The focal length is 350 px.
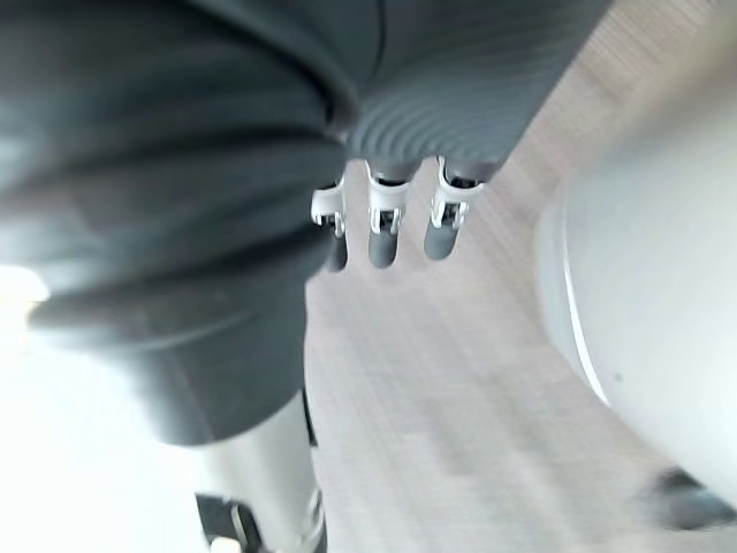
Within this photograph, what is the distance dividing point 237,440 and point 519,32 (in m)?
0.091

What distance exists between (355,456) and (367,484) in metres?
0.050

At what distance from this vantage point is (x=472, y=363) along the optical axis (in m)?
0.548

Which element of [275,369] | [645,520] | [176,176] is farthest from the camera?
[645,520]

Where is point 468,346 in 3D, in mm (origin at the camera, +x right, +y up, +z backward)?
(171, -88, -553)

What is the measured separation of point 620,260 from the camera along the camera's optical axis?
179mm

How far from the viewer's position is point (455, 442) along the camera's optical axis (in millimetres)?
556

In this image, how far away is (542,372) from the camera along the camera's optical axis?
50.0cm

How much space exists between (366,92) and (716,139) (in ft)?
0.523

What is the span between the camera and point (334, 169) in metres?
0.065

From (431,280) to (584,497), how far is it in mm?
365

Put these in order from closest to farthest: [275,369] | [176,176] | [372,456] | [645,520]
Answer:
[176,176] < [275,369] < [645,520] < [372,456]

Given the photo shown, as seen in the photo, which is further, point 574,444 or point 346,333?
point 346,333

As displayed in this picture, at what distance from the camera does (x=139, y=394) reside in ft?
0.202

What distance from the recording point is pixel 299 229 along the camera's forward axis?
6.5 cm

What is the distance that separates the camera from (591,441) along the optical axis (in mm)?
467

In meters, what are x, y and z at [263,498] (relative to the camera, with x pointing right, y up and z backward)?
(-0.021, -0.044, -0.074)

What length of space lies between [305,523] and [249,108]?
88mm

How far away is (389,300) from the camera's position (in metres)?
0.624

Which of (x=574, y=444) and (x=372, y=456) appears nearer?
(x=574, y=444)

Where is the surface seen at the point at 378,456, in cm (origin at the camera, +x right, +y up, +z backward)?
(3.2, -29.5, -62.1)

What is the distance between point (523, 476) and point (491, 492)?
0.056 m

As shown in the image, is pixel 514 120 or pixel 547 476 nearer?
pixel 514 120
